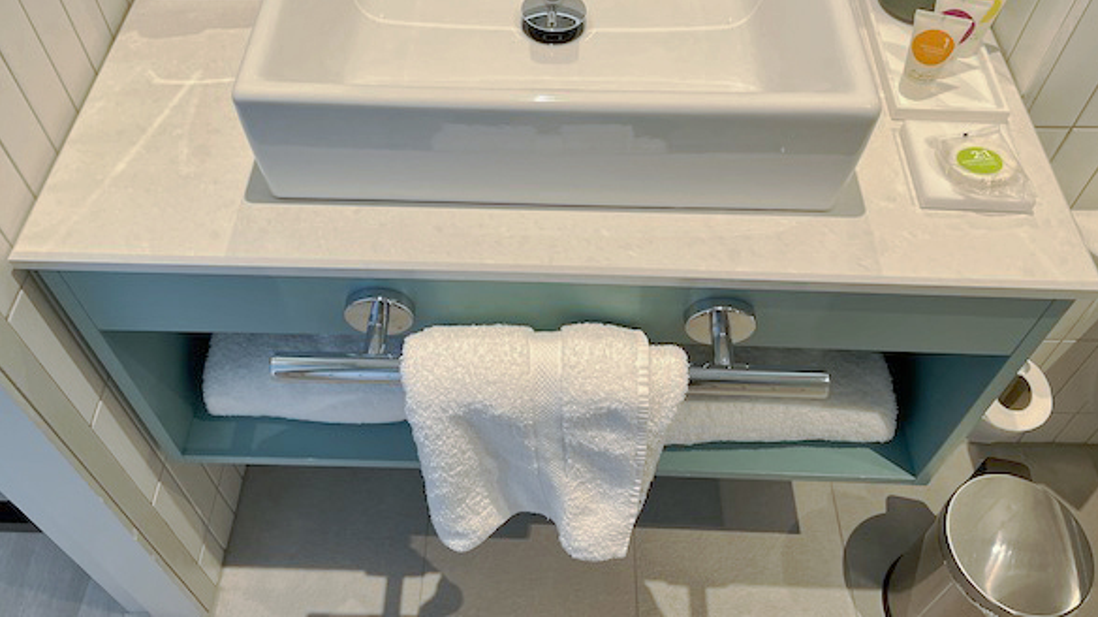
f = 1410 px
The folded white towel at (540, 429): how wide?
about 7.4 in
